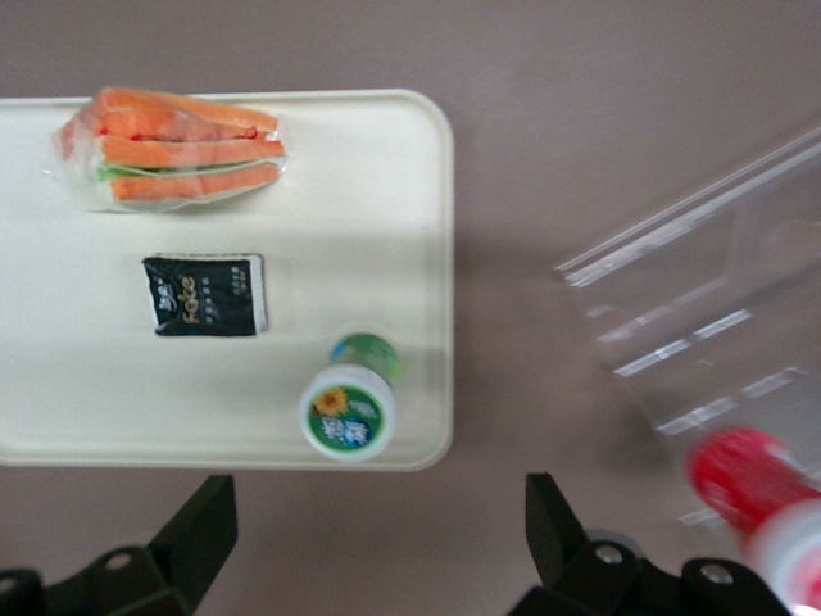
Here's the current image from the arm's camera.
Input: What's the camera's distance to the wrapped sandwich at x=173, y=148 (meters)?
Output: Approximately 0.250 meters
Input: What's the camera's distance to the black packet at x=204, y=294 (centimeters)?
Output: Approximately 32.3 centimeters
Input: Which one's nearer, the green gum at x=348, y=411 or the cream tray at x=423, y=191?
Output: The green gum
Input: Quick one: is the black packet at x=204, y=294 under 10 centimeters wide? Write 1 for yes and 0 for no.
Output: 1
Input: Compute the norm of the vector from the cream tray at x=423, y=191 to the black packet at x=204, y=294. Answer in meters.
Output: Approximately 0.159 meters
